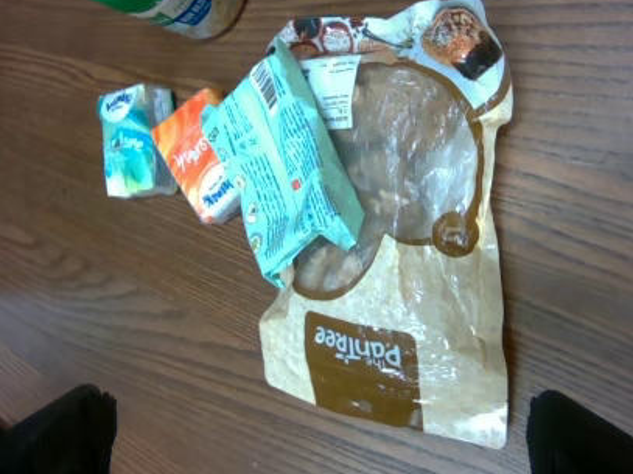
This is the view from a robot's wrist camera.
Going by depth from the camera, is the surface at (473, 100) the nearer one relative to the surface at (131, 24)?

Yes.

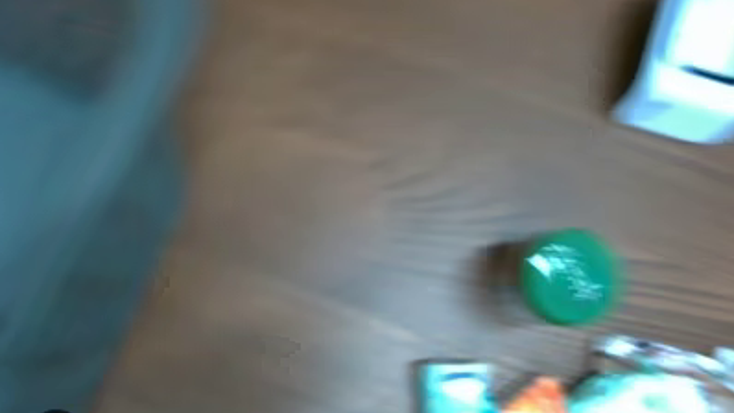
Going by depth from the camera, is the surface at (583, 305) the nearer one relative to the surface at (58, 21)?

No.

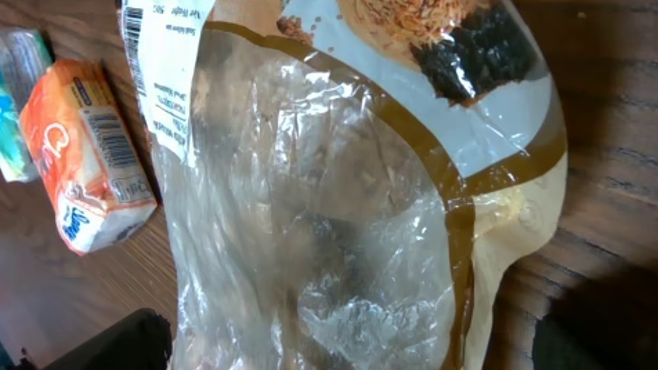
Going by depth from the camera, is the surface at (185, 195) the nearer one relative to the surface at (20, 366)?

Yes.

